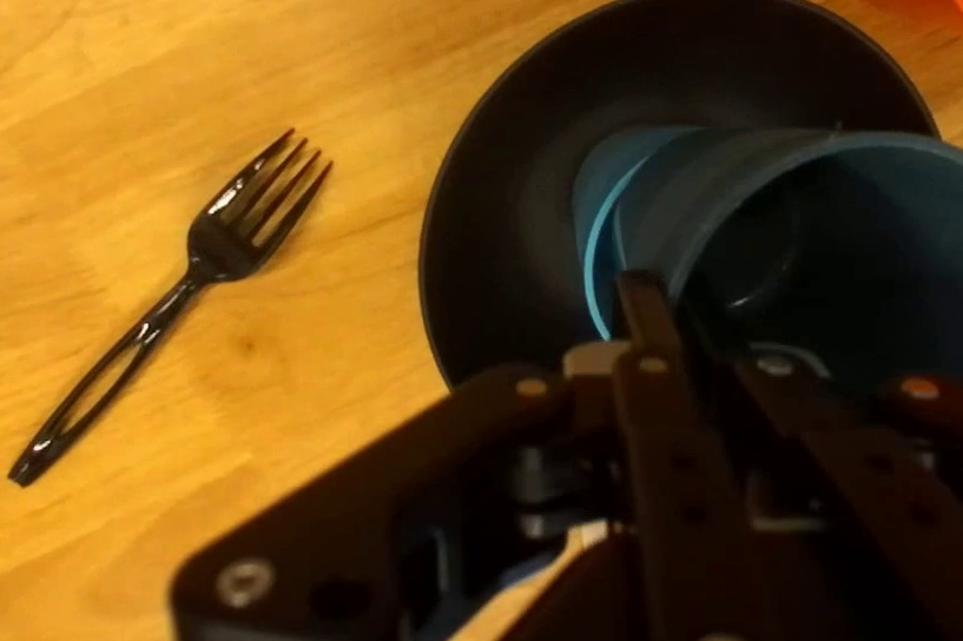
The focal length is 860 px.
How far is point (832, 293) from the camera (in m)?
0.229
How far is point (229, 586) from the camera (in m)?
0.084
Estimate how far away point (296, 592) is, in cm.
8.4
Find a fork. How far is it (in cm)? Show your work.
Position in the image: (199, 273)
Opposite edges: (9, 471), (317, 149)
Apparent size = sqrt((317 - 9)^2 + (471 - 149)^2) = 446 px
Real size: about 17.7 cm
Distance = focal length * real size / apparent size = 860 * 17.7 / 446 = 34.1 cm
